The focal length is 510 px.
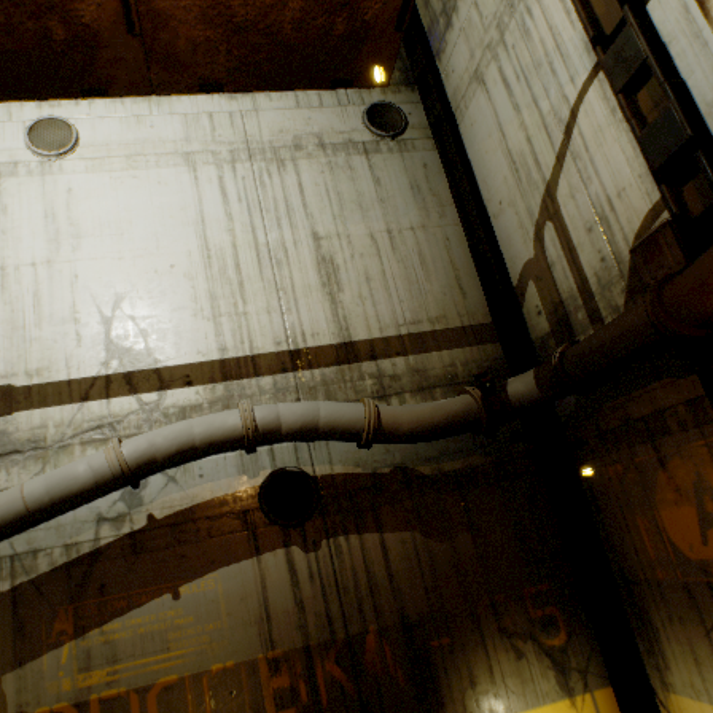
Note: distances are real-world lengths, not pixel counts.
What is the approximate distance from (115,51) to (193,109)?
576 centimetres

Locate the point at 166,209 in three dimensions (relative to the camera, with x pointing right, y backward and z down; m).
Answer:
(-3.08, -8.18, -2.32)

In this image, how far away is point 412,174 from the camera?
949 centimetres

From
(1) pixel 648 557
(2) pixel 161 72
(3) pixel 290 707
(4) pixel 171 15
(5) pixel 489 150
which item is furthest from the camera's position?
(5) pixel 489 150

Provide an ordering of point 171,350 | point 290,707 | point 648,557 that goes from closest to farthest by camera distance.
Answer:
point 290,707 → point 648,557 → point 171,350

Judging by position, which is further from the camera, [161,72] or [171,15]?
[161,72]

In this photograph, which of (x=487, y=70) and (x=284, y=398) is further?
(x=487, y=70)

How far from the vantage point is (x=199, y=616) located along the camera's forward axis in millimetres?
6019

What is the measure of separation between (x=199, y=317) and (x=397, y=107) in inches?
217

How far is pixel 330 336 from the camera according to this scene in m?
7.92

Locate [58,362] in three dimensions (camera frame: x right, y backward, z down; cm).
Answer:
(-422, -688, 9)

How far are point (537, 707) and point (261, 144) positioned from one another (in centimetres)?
952

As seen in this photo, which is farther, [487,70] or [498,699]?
[487,70]

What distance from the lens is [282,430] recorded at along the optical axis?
5.99m

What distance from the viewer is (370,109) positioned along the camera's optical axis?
9800mm

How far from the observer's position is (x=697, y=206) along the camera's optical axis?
5.30m

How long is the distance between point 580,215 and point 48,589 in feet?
26.6

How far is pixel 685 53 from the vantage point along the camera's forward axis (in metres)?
5.37

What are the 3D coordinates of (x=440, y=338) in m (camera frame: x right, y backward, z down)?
(1.29, -8.31, -0.25)

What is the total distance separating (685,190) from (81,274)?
759 cm

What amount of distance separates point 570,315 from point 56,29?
6.35 metres

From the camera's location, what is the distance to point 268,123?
9267 millimetres

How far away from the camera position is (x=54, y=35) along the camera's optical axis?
357 centimetres
